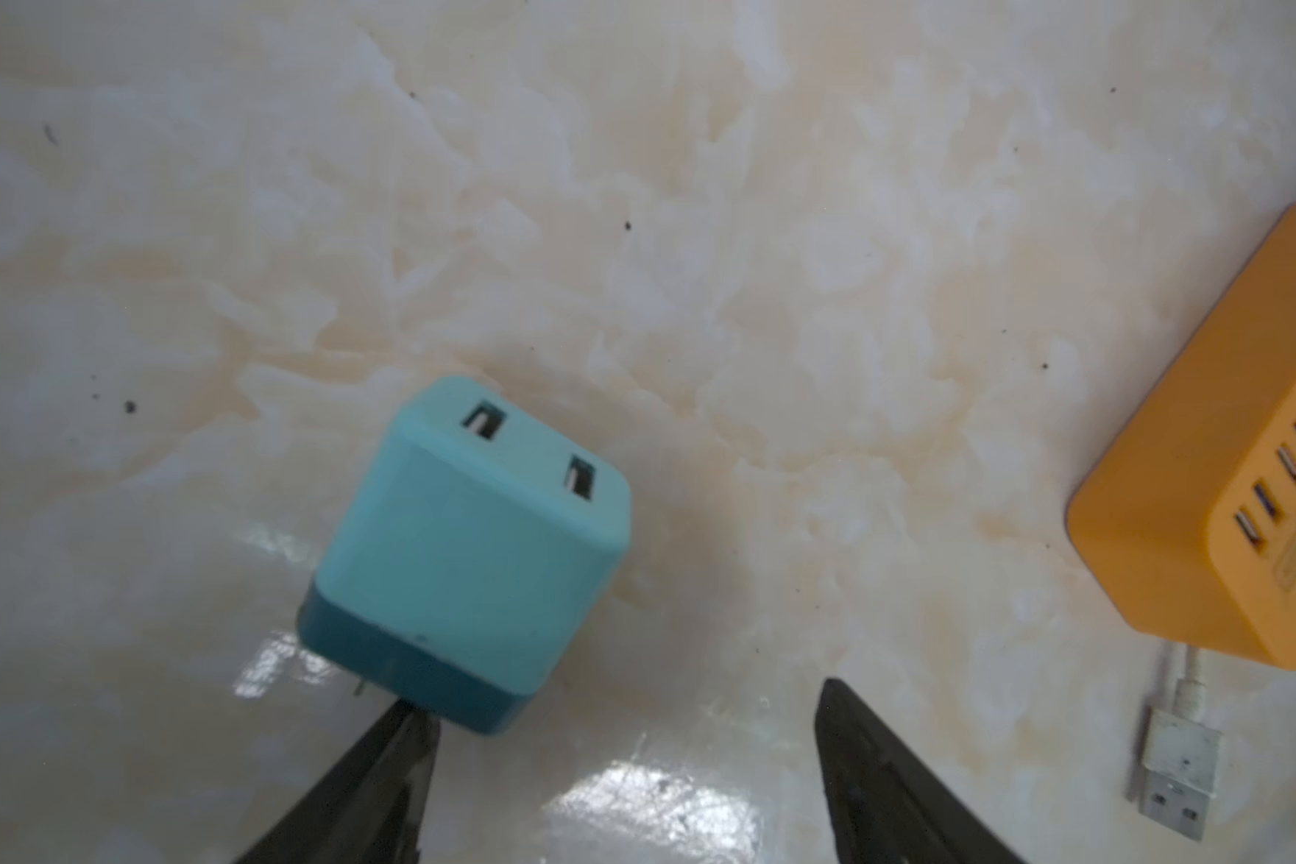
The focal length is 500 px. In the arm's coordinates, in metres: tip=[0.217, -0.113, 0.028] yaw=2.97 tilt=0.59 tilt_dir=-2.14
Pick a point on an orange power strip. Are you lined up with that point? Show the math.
Orange power strip: pixel (1208, 504)
Spot straight below the gripper: (612, 673)
Error right in the image ≈ 0.129 m
Error up in the image ≈ 0.036 m
Image right, in the arm's axes = (cos(yaw), sin(yaw)) = (cos(2.97), sin(2.97)) = (-0.985, 0.171)
Image up, in the arm's axes = (-sin(yaw), cos(yaw)) = (-0.171, -0.985)
Move = error right · image right + error up · image up = 0.129 · (-0.985, 0.171) + 0.036 · (-0.171, -0.985) = (-0.133, -0.013) m
Goal = tip + move = (0.217, -0.113) + (-0.133, -0.013) = (0.084, -0.126) m
Length of the move = √((-0.133)² + (-0.013)²) = 0.134 m
Lined up (within 0.02 m)? 0.134 ≥ 0.02, so no
